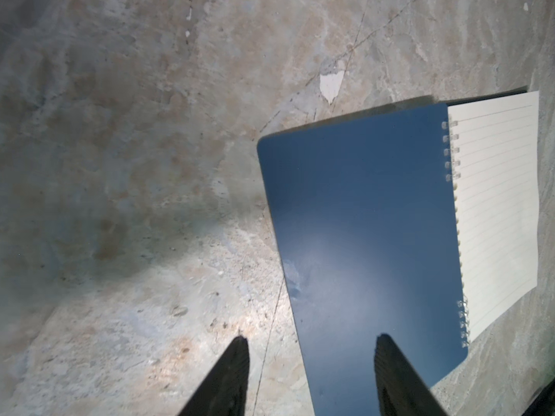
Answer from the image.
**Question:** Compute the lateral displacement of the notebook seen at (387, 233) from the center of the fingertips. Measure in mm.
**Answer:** 55 millimetres right

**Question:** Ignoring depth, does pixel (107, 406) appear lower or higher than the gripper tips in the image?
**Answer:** lower

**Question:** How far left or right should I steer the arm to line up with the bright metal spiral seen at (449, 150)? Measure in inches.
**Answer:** 4.5 inches right

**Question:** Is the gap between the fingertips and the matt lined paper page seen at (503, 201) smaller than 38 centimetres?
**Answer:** yes

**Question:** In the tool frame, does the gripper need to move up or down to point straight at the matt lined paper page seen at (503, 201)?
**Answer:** down

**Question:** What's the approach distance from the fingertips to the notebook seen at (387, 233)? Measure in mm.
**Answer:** about 94 millimetres

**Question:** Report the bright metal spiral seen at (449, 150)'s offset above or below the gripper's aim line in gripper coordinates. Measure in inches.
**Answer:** 0.9 inches up

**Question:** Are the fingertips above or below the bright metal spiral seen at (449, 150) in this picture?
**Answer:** below

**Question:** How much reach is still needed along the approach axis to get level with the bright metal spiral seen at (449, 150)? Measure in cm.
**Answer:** about 14.6 centimetres

